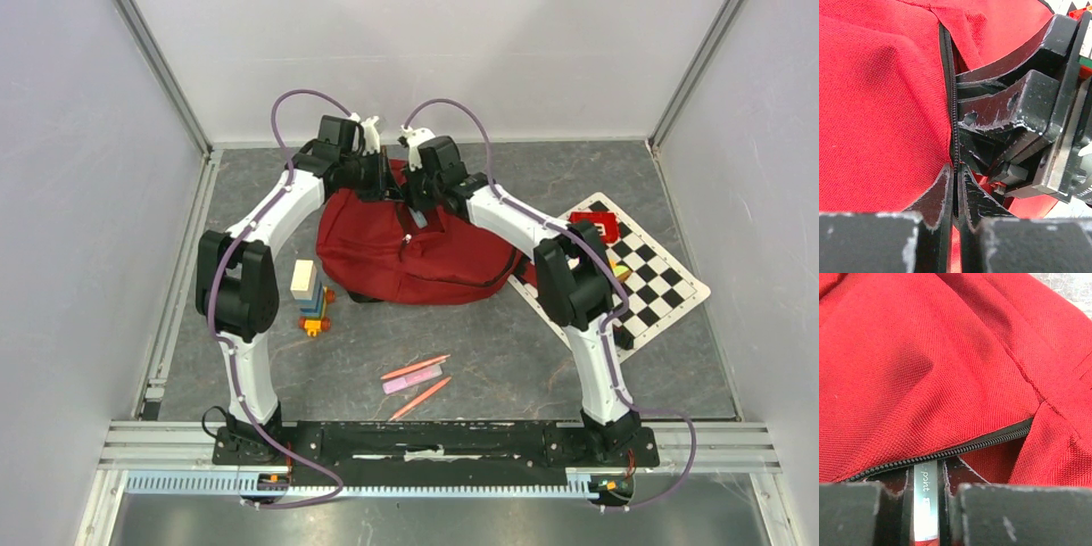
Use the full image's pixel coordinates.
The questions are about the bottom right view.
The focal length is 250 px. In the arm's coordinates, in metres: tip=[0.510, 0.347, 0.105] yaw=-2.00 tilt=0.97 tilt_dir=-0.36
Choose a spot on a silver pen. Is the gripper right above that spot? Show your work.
Silver pen: pixel (925, 500)
Where the gripper would land: (928, 437)
Error right in the picture ≈ 0.004 m
Error up in the picture ≈ -0.025 m
Picture right, in the arm's axes = (cos(yaw), sin(yaw)) = (cos(-2.00), sin(-2.00)) = (-0.416, -0.909)
Picture up, in the arm's axes = (-sin(yaw), cos(yaw)) = (0.909, -0.416)
Move = error right × picture right + error up × picture up = 0.004 × (-0.416, -0.909) + (-0.025) × (0.909, -0.416) = (-0.024, 0.007) m
Goal = tip + move = (0.510, 0.347) + (-0.024, 0.007) = (0.486, 0.354) m
Length of the move = √((-0.024)² + 0.007²) = 0.025 m
Lined up (within 0.02 m)? 0.025 ≥ 0.02, so no
